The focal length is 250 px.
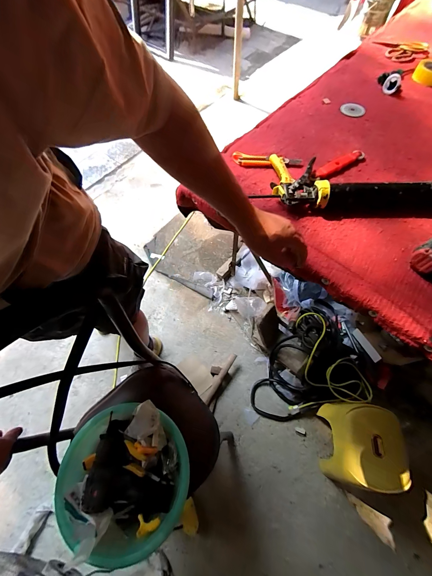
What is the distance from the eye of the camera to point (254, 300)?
1.361 metres

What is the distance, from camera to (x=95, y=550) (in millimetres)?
523

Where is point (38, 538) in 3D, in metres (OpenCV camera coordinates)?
(-0.712, 1.006, 0.985)

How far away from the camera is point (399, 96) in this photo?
2.786ft

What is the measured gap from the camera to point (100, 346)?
4.259ft

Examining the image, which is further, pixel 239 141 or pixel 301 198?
pixel 239 141

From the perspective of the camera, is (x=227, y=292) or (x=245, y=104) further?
(x=245, y=104)

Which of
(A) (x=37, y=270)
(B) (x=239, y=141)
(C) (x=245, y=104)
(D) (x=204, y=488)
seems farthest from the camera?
(C) (x=245, y=104)

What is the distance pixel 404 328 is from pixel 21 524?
1.500 m

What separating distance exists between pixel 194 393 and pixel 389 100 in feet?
3.885

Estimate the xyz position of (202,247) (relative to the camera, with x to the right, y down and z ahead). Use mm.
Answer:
(-88, -258, 1573)

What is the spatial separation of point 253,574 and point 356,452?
0.558 meters

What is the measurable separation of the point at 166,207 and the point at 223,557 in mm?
1782

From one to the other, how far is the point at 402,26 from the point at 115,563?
2.094 meters

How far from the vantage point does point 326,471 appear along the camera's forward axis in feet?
3.416

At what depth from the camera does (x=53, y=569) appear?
692 millimetres

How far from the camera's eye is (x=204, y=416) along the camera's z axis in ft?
2.451

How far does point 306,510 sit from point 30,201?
4.422ft

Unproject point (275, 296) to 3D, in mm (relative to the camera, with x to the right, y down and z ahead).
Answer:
(319, 44, 1321)

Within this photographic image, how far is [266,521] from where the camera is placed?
0.977m

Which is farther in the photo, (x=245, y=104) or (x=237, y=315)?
(x=245, y=104)

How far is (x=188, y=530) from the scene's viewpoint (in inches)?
35.59

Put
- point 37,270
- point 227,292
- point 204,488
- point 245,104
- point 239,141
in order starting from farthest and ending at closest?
point 245,104 → point 227,292 → point 204,488 → point 239,141 → point 37,270
